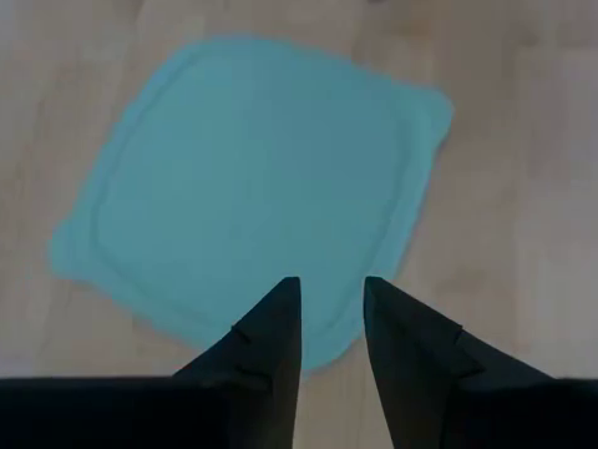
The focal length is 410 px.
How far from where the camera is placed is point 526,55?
21.8cm

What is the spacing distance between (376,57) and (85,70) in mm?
170

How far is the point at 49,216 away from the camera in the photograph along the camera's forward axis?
0.211 meters

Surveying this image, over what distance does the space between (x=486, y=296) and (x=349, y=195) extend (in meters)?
0.079

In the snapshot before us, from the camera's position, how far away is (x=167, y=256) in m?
0.200

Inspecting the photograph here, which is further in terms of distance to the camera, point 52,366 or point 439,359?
point 52,366

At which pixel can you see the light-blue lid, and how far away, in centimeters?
(248, 187), 20.7 centimeters

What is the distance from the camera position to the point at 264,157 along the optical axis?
0.212 m

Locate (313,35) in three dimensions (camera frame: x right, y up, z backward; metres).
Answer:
(0.008, 0.108, -0.232)

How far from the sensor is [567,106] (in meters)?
0.208

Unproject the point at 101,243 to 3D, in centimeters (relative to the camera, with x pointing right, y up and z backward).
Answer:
(-10.1, -1.0, -20.4)

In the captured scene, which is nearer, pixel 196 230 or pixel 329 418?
pixel 329 418

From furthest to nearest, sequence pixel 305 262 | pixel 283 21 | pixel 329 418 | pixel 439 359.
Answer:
pixel 283 21, pixel 305 262, pixel 329 418, pixel 439 359

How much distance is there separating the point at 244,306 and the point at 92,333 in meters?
0.075

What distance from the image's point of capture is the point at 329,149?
0.210 meters

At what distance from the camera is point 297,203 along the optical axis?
203 millimetres

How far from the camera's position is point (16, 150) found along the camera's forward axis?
22.4 centimetres

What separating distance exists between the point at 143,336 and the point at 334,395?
0.093 metres
